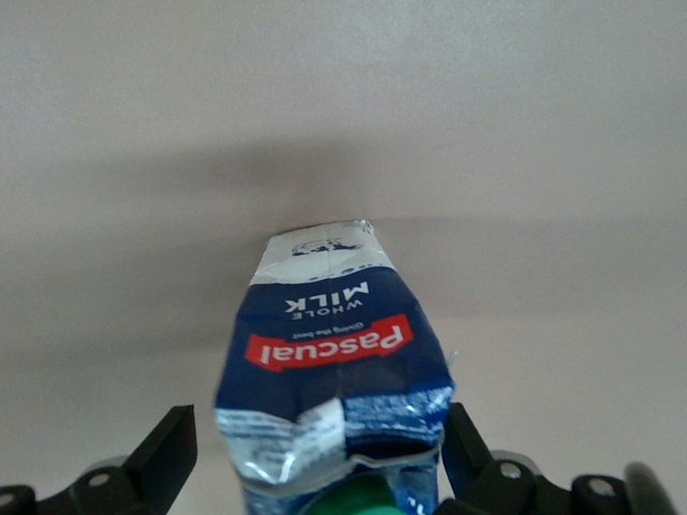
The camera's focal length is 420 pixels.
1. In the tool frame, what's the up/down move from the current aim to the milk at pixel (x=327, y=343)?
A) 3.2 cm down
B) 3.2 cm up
B
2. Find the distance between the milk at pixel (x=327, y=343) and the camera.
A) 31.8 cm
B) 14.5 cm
B
